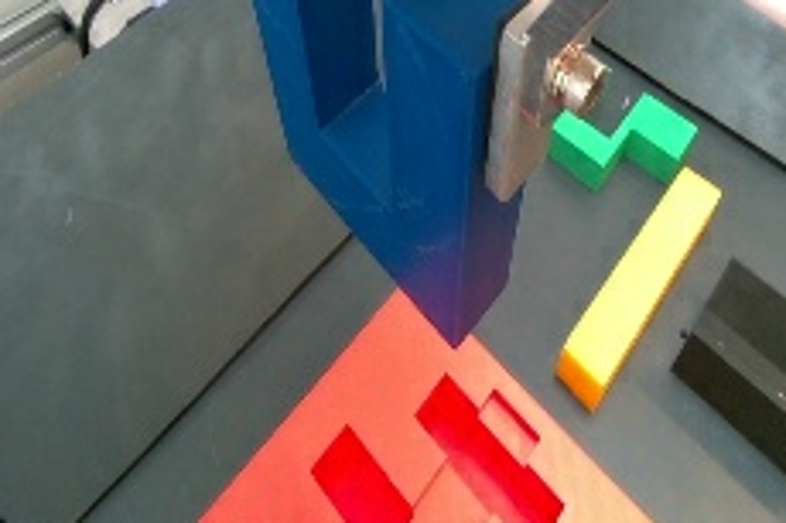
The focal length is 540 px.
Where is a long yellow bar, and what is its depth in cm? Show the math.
Position in the image: (592, 353)
Edge pixels: (571, 389), (701, 180)
Apparent size = √((701 - 571)² + (389 - 180)²) = 246 px
True size ≈ 19.8 cm
Distance from the camera = focal length × true size / apparent size = 540 × 19.8 / 246 = 43.5 cm
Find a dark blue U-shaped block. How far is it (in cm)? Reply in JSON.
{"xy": [401, 158], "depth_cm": 16.7}
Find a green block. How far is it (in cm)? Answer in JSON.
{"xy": [651, 135], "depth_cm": 52.9}
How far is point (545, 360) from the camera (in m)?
0.447
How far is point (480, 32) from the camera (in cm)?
13.0
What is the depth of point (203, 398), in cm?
43.4
